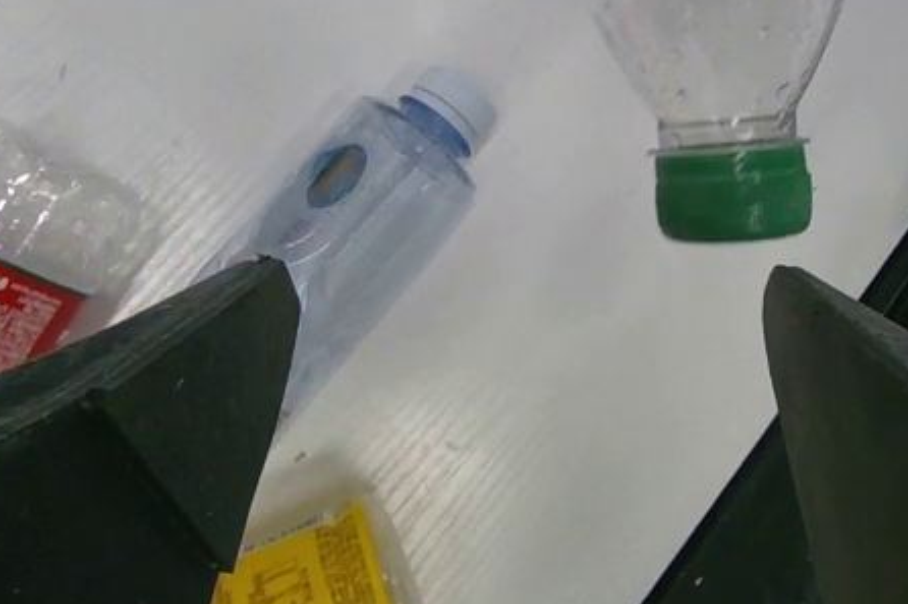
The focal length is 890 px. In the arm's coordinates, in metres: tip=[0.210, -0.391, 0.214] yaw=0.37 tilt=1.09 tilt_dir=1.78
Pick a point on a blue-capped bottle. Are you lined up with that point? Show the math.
Blue-capped bottle: pixel (359, 220)
Spot straight below the gripper: (385, 309)
Gap right in the picture ≈ -0.012 m
Gap up in the picture ≈ 0.033 m
Picture right, in the arm's axes = (cos(yaw), sin(yaw)) = (cos(0.37), sin(0.37)) = (0.932, 0.362)
Picture up, in the arm's axes = (-sin(yaw), cos(yaw)) = (-0.362, 0.932)
Move = gap right * picture right + gap up * picture up = -0.012 * (0.932, 0.362) + 0.033 * (-0.362, 0.932) = (-0.023, 0.026) m
Target = tip + move = (0.210, -0.391) + (-0.023, 0.026) = (0.187, -0.365) m
Distance to move = sqrt((-0.023)^2 + 0.026^2) = 0.035 m
Lined up (within 0.02 m)? 0.035 >= 0.02, so no
